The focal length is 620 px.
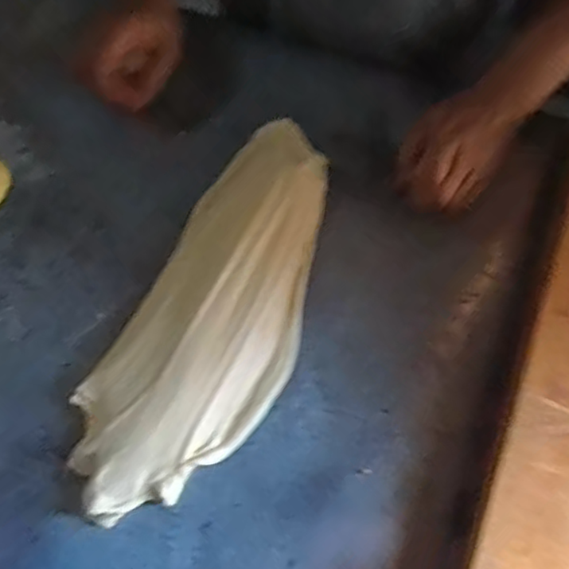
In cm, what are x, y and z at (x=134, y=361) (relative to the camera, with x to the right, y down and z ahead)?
(-12.2, 6.3, 50.0)

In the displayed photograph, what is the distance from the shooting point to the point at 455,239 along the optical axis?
0.594 m

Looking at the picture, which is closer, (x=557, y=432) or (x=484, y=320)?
(x=557, y=432)

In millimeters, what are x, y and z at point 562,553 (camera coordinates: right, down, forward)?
(187, 182, 429)

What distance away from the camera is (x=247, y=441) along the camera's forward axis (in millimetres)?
502

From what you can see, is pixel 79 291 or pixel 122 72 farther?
pixel 122 72

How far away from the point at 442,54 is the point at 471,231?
0.635ft

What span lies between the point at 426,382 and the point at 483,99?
0.887 feet

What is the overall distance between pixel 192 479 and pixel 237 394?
0.074 m

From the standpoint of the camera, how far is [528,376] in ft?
1.564

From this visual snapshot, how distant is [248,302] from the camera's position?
0.525m

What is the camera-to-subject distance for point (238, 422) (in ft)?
1.646

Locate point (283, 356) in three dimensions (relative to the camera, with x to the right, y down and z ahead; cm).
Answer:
(-0.1, 6.2, 52.8)

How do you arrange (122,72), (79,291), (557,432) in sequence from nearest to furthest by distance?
(557,432), (79,291), (122,72)

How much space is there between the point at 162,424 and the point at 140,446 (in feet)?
0.076

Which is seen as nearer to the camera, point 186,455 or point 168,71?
point 186,455

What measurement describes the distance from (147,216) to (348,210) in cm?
19.0

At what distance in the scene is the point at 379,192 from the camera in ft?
1.982

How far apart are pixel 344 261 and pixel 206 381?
0.174m

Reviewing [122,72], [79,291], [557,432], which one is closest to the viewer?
[557,432]

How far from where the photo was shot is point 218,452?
49.3cm

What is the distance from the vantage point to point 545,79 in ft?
1.930

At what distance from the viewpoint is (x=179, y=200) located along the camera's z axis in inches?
23.29
